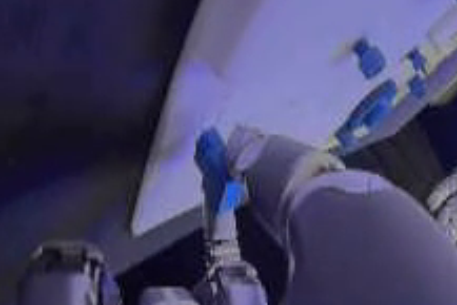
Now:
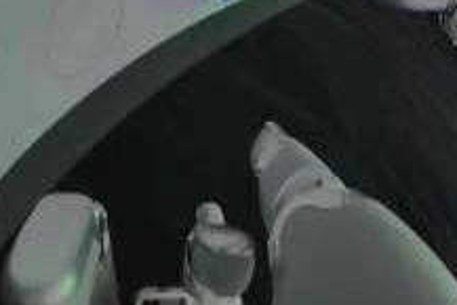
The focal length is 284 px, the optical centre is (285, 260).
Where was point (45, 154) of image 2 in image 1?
[157, 245]
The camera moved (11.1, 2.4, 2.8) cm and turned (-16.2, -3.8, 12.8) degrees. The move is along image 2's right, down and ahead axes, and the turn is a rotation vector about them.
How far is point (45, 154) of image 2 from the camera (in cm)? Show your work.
In image 1: (157, 245)
Lens distortion: too large to triangulate
Depth by eye ≈ 18.5 cm
